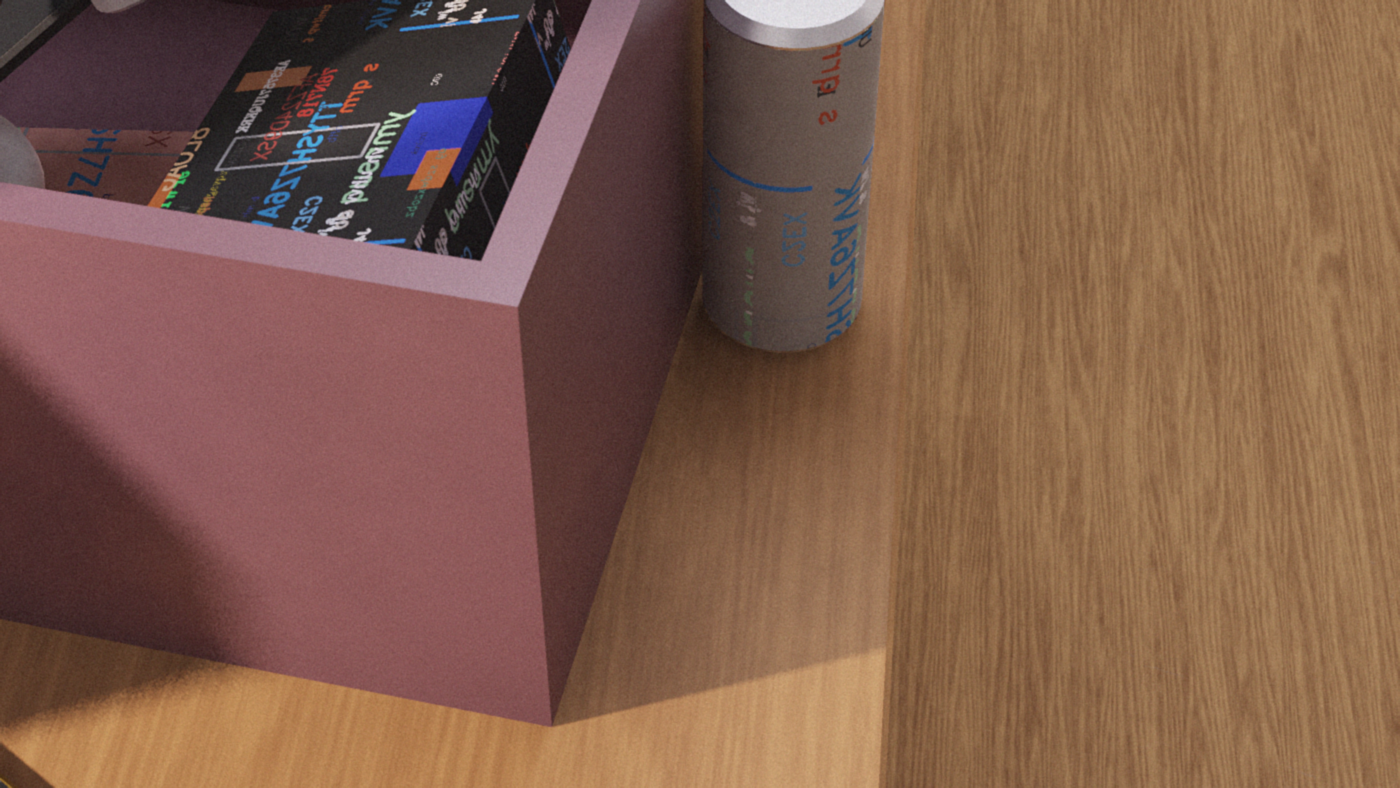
1. Looking at this photo, what's the depth of the can at (787, 166)? (Unit: m) Leave out the unit.
0.682
2. How far is the can at (787, 166) to point (1027, 456)? (Unit: m) Leave out the unit.
1.043
3. For my depth test, please say which of point (743, 140) and point (1256, 577) is the farther object.
point (1256, 577)
4. Point (1027, 456) and point (355, 483): which is further from the camera?
point (1027, 456)
5. Estimate the camera's range to point (1168, 273). (Unit: m) Leave out the unit.
1.827
6. What depth would a depth sensor at the camera report for point (50, 24)? (Unit: m) Leave out the unit.
0.709
7. Looking at this photo, what's the depth of point (883, 171)? (Unit: m) Leave out the unit.
0.808
8. Find the distance between point (355, 483) and point (743, 140). (Unit: m) Leave out the unit.
0.170
